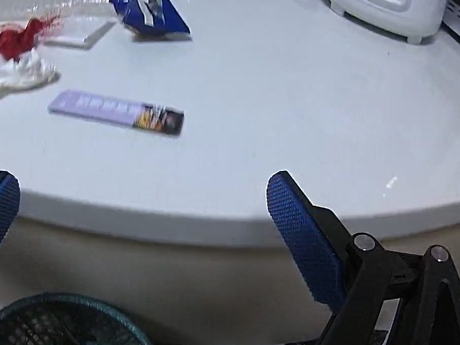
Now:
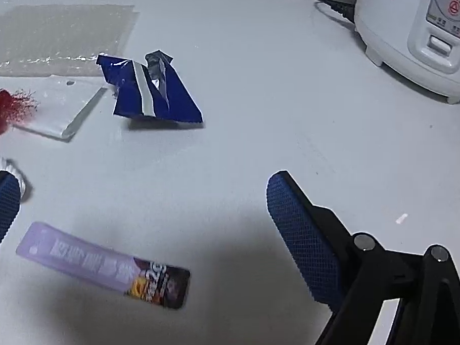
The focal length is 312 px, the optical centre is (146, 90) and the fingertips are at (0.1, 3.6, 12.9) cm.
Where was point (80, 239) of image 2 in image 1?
[99, 96]
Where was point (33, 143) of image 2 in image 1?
[59, 53]
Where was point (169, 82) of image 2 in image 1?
[165, 7]
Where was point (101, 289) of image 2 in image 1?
[116, 125]
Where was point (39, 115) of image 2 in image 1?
[64, 31]
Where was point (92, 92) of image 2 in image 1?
[106, 21]
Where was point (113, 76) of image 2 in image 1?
[122, 8]
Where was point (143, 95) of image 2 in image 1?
[145, 15]
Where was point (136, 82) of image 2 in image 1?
[139, 8]
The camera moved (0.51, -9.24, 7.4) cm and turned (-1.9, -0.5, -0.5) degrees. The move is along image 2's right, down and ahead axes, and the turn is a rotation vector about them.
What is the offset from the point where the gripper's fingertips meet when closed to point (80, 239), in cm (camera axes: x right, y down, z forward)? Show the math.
Match in image 1: (99, 96)
Lens distortion: too large to triangulate
Depth ≈ 17.1 cm
Right of the camera ≈ -4.0 cm
Down from the camera ≈ 9.0 cm
From the fingertips = (right, down, depth) − fingertips = (-4.0, 9.0, 17.1) − (0.1, 3.6, 12.9) = (-4.1, 5.4, 4.2) cm
Between the fingers? no
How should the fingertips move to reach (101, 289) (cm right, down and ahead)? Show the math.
Match in image 1: (116, 125)
Lens distortion: too large to triangulate
Depth ≈ 14.7 cm
Right of the camera ≈ -2.5 cm
Down from the camera ≈ 11.1 cm
From the fingertips = (right, down, depth) − fingertips = (-2.5, 11.1, 14.7) − (0.1, 3.6, 12.9) = (-2.6, 7.5, 1.8) cm
Between the fingers? no
